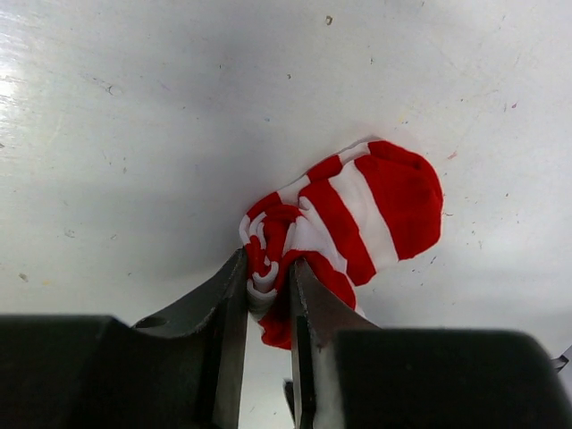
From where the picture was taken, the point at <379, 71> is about 14 centimeters away.
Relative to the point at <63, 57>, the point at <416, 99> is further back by 6 centimeters.
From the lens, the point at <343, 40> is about 13 centimeters away.
